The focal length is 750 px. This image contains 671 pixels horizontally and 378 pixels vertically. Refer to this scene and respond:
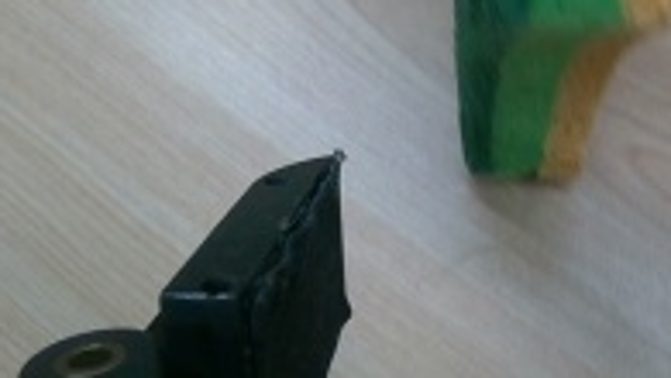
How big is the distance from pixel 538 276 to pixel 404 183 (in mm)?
38

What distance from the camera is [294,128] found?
0.607 ft

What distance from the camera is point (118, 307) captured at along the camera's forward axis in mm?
180

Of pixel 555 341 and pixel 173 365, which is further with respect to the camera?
pixel 555 341

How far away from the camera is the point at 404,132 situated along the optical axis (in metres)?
0.18

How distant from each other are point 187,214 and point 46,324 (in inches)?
1.49

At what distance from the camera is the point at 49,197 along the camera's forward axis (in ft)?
0.63

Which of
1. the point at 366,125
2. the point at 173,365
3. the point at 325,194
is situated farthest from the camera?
the point at 366,125

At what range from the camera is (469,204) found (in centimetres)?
17.1

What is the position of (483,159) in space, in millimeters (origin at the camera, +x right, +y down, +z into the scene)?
(32, -6, 161)

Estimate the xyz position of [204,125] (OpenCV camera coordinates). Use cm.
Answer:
(-3.0, -1.6, 19.0)

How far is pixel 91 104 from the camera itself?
7.77 inches

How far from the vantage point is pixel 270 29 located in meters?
0.19

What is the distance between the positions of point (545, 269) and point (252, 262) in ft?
0.34

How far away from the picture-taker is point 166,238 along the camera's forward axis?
18.3 centimetres

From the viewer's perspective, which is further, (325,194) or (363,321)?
(363,321)

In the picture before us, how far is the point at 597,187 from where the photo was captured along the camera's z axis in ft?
0.54

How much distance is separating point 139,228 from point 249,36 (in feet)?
0.18

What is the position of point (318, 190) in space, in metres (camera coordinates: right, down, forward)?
(-0.002, 0.000, 0.094)

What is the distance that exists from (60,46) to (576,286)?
0.14m

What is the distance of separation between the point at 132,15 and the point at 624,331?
0.14 meters

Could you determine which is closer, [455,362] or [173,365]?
[173,365]

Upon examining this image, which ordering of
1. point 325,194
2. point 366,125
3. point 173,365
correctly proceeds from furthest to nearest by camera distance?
1. point 366,125
2. point 325,194
3. point 173,365
